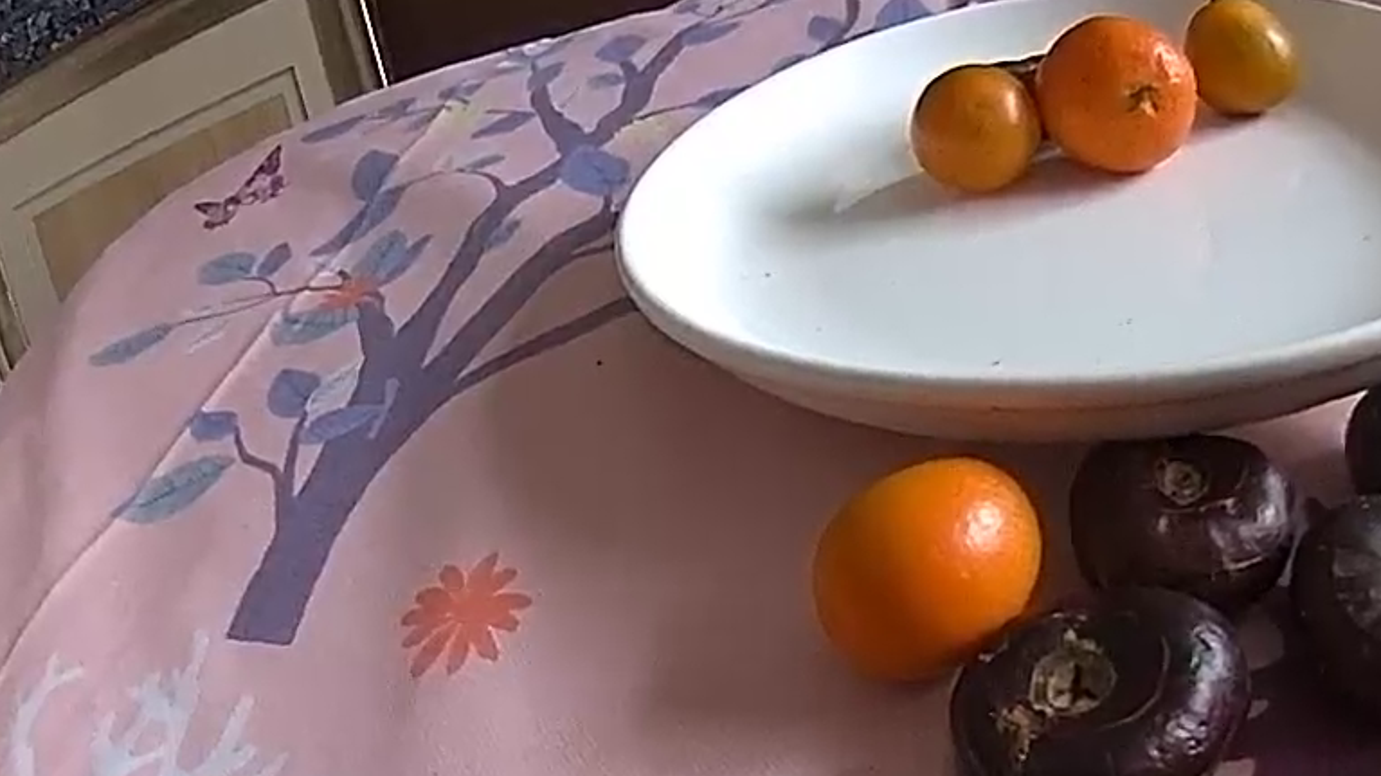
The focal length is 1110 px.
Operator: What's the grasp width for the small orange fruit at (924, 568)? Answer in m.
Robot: ~0.041 m.
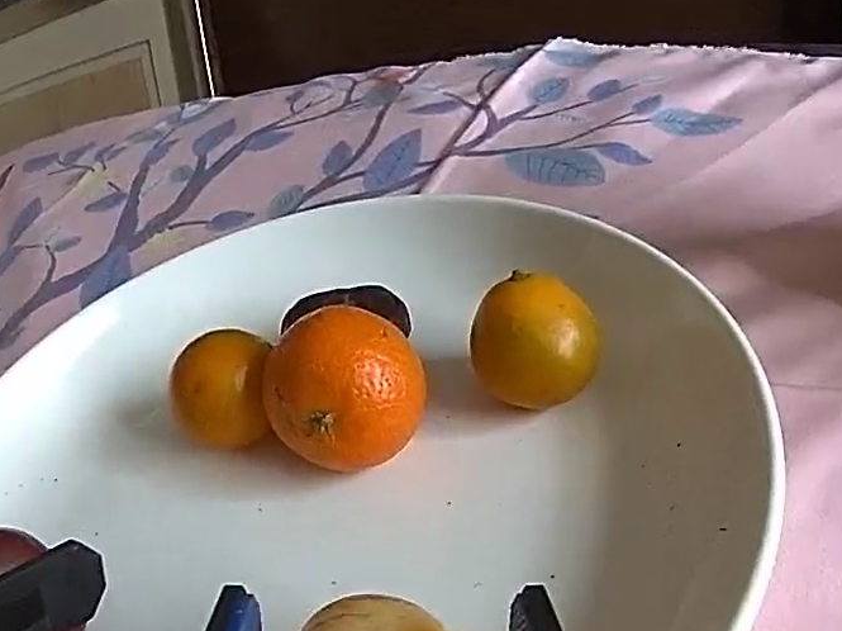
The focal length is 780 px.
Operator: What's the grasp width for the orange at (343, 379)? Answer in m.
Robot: ~0.044 m.
